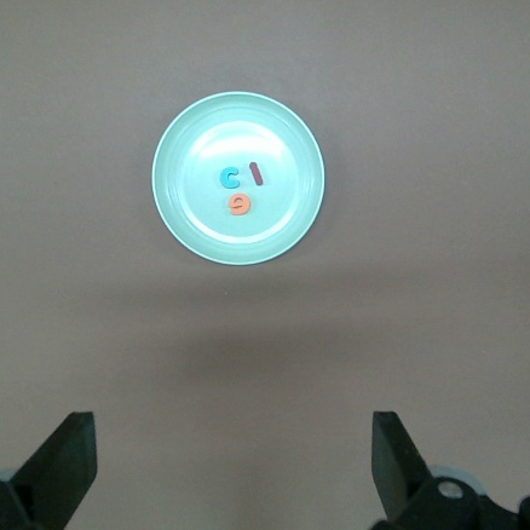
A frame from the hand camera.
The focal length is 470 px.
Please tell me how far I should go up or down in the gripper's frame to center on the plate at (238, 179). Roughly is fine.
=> The up/down move of the end effector in its own frame that lines it up with the plate at (238, 179) is 4 inches up.
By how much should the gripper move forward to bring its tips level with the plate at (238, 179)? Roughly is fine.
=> Along the gripper's pointing direction, the plate at (238, 179) lies ahead of the fingertips by 16 inches.
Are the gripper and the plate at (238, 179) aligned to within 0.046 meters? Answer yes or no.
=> No
